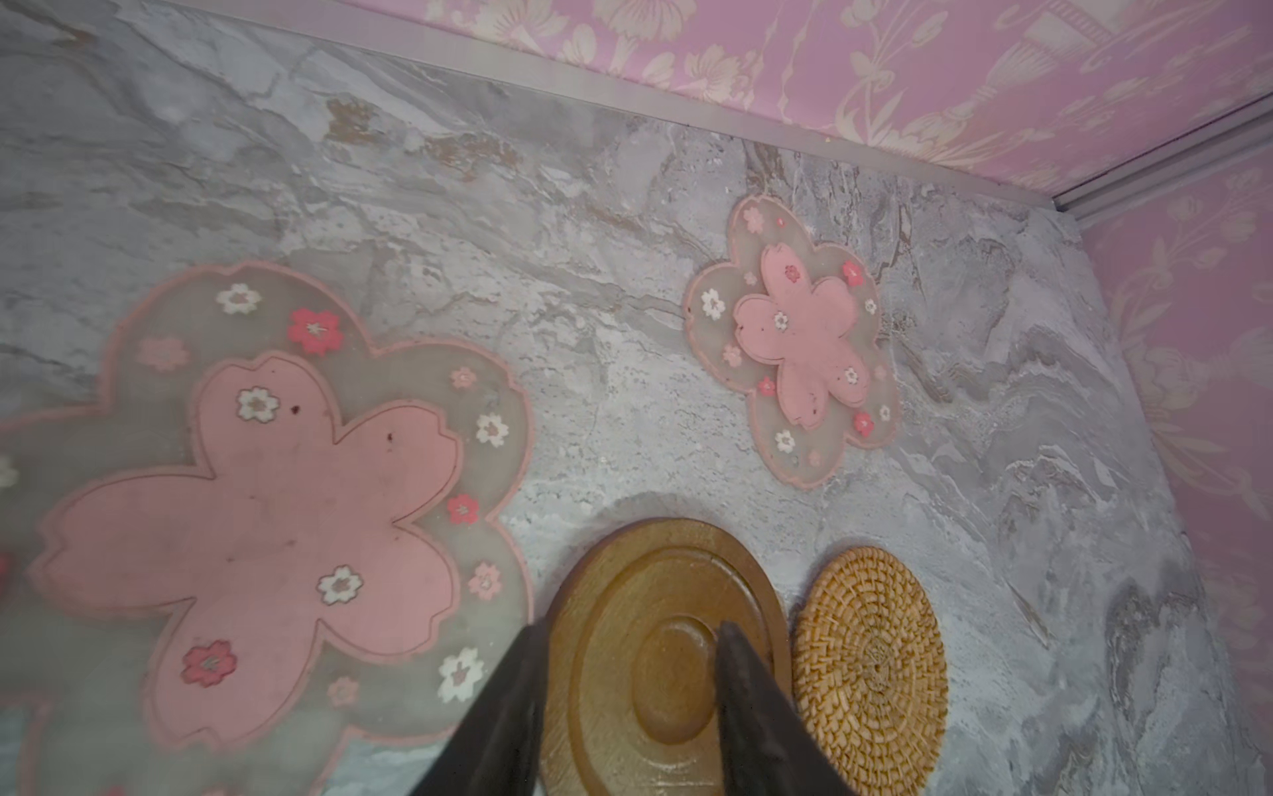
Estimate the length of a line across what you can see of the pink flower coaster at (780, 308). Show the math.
True span ≈ 14.0 cm
Edge pixels: (728, 230), (868, 448)
Span in the image = √((868 - 728)² + (448 - 230)²) = 259 px
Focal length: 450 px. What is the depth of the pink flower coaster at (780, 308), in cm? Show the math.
Depth = focal length × true span / span in the image = 450 × 14.0 / 259 = 24.3 cm
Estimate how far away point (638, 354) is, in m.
0.203
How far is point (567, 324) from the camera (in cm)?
19.0
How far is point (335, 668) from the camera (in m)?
0.132
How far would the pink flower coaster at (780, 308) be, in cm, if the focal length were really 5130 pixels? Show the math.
Depth = focal length × true span / span in the image = 5130 × 14.0 / 259 = 277.3 cm
